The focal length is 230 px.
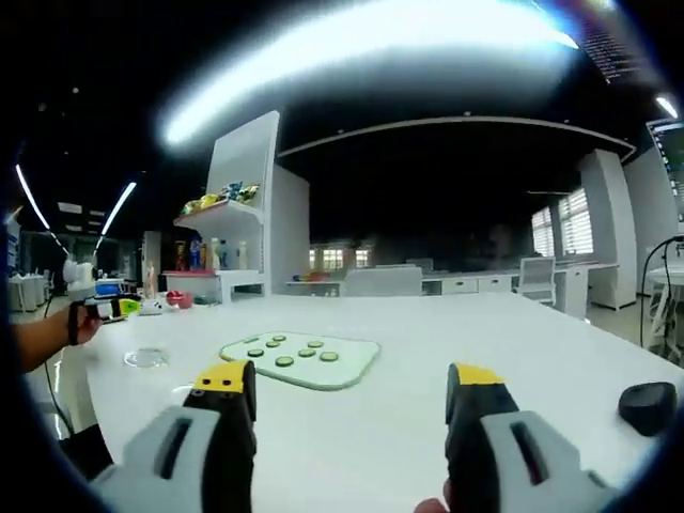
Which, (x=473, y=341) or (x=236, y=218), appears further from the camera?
(x=236, y=218)

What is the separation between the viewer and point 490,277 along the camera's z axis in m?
2.094

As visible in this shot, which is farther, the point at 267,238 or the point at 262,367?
the point at 267,238

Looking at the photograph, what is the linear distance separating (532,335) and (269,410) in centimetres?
48.5

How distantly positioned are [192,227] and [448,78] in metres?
2.844

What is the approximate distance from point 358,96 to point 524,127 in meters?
2.442

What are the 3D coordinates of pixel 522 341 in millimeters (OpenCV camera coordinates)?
(323, 162, 321)

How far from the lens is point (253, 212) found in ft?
3.955

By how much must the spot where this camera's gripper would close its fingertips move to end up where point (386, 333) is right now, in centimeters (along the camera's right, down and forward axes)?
(6.4, 12.2, 36.9)

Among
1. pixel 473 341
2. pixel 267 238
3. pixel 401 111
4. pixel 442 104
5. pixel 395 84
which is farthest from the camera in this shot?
pixel 401 111

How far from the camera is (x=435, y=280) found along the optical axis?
2.359 meters

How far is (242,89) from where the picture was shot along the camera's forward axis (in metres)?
1.769

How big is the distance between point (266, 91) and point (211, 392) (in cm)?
284.5

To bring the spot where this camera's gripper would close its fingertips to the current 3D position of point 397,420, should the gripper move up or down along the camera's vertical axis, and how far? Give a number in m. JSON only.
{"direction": "down", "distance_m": 0.112}

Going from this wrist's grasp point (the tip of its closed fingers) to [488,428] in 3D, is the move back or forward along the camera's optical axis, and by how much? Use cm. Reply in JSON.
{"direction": "back", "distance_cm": 8.5}

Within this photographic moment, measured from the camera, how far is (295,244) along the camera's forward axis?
143.07 inches

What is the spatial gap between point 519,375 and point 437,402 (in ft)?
0.428

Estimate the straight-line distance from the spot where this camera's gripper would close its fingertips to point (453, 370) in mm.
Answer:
51

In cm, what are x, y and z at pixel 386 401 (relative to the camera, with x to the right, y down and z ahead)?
(3.8, 17.0, 22.4)

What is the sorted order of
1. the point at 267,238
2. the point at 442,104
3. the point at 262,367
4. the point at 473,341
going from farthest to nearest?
1. the point at 442,104
2. the point at 267,238
3. the point at 473,341
4. the point at 262,367

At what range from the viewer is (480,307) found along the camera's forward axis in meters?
0.681

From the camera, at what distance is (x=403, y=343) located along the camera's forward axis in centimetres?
42.6

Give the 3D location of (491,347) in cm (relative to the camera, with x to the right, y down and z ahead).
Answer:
(24.9, 16.5, 33.0)

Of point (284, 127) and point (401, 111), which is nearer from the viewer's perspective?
point (401, 111)

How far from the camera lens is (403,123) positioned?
2457 millimetres

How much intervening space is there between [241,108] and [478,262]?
4.416 meters

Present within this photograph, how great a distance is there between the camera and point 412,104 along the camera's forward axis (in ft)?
7.297
